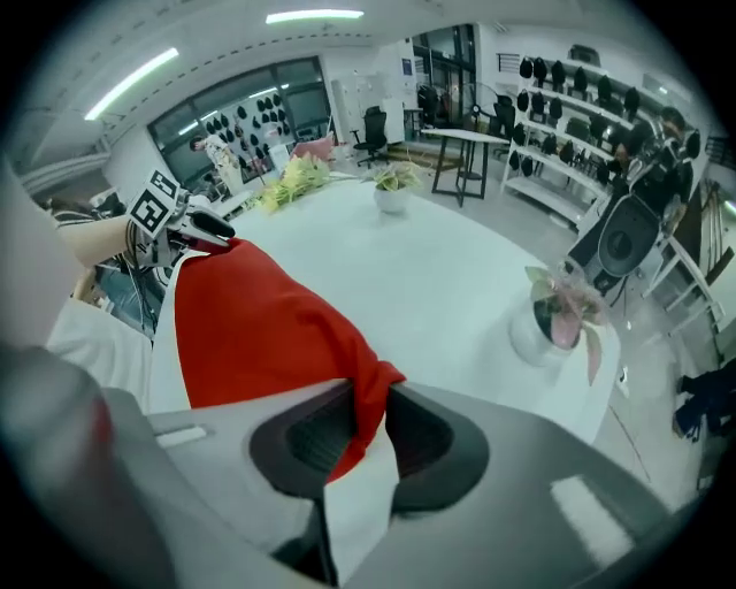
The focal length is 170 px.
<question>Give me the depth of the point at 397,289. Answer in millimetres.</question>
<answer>197 millimetres</answer>
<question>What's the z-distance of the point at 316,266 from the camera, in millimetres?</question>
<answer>243 millimetres</answer>
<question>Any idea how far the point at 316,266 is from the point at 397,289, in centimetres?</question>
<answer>12.1 centimetres</answer>
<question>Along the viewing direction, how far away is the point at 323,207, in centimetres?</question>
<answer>34.8 centimetres</answer>
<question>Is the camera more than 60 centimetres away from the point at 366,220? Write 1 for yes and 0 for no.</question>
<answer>0</answer>
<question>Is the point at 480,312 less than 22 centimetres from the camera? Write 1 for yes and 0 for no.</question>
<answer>1</answer>
